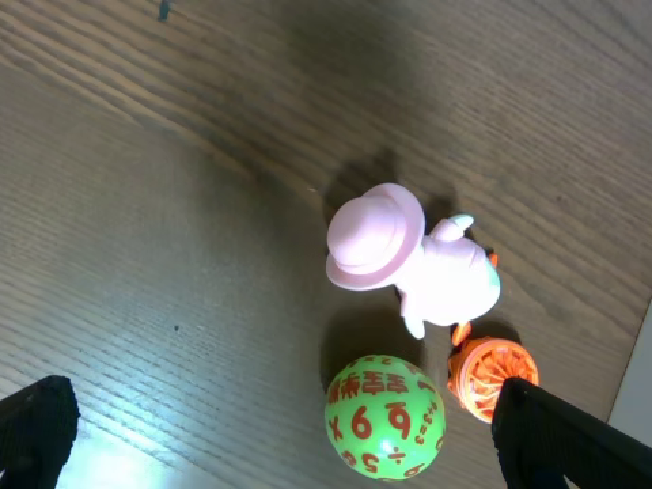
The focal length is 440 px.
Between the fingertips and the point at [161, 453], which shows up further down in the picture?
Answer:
the point at [161, 453]
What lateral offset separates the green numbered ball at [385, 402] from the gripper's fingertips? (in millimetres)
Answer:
right: 55 mm
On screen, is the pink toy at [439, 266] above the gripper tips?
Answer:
yes
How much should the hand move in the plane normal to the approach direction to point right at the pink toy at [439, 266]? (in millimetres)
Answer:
right: 93 mm and down: 49 mm
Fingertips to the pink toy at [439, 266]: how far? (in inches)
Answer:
approximately 7.2 in
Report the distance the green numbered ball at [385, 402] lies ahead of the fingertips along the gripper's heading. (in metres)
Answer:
approximately 0.094 m
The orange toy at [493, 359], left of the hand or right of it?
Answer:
right
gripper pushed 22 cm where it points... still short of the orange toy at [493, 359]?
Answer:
no
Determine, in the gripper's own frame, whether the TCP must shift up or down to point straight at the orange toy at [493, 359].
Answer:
down
